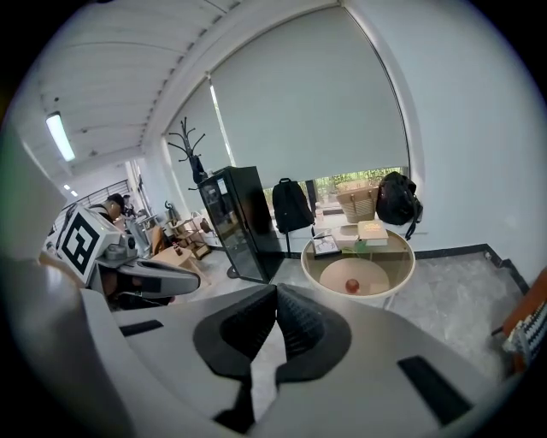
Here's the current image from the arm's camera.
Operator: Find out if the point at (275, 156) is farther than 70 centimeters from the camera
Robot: yes
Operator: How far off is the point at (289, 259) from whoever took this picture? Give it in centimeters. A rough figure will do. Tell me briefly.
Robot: Relative to the camera, the point at (289, 259) sits at a depth of 150 centimeters.
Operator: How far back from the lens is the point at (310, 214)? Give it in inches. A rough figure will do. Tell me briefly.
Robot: The range from the camera to the point at (310, 214) is 48 inches.
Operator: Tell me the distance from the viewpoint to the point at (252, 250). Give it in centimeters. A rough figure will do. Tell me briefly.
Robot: The point at (252, 250) is at a depth of 109 centimeters.
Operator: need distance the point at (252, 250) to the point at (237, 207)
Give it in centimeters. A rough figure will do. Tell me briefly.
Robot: The distance of the point at (252, 250) from the point at (237, 207) is about 39 centimeters.
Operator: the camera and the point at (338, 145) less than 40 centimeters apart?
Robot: no
